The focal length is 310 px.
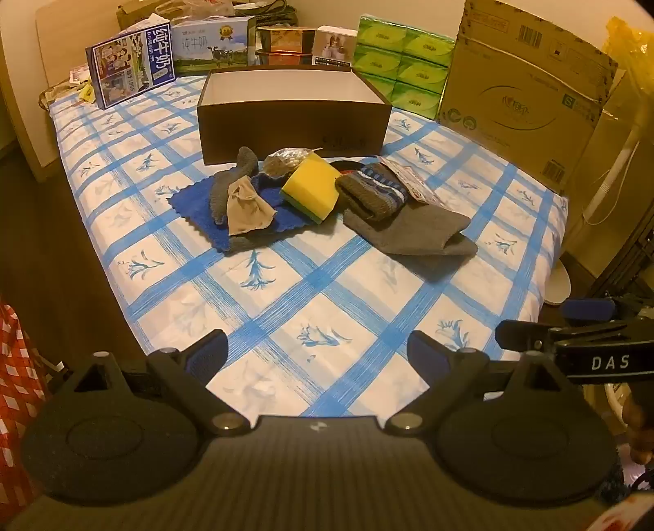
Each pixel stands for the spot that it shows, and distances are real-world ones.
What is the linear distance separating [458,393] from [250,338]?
28.1cm

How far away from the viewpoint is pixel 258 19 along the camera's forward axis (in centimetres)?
115.3

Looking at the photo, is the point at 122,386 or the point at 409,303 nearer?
the point at 122,386

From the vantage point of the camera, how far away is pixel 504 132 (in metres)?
0.62

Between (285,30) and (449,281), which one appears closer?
(449,281)

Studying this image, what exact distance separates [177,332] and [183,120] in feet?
1.82

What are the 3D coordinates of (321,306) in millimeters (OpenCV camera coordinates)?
(4, 55, 356)

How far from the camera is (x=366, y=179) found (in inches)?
18.16

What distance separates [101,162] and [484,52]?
0.92 m

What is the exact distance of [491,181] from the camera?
1.902ft

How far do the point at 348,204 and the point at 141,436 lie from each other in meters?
0.42

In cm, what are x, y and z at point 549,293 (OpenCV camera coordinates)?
(92.2, 13.5, 95.3)

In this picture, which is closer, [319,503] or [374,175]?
[319,503]

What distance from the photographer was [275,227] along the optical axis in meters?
0.40

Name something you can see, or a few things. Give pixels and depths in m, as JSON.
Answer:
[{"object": "yellow sponge", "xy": [313, 190], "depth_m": 0.394}, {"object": "beige stocking", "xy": [245, 208], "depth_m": 0.379}, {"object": "open dark box", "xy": [292, 110], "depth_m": 0.467}, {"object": "blue cloth", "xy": [196, 208], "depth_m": 0.415}, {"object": "folded grey cloth", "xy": [417, 233], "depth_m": 0.395}, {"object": "blue-checked bedsheet", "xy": [311, 294], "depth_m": 0.365}]

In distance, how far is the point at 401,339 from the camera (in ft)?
1.11

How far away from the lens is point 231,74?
23.21 inches

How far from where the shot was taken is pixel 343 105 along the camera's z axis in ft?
1.57
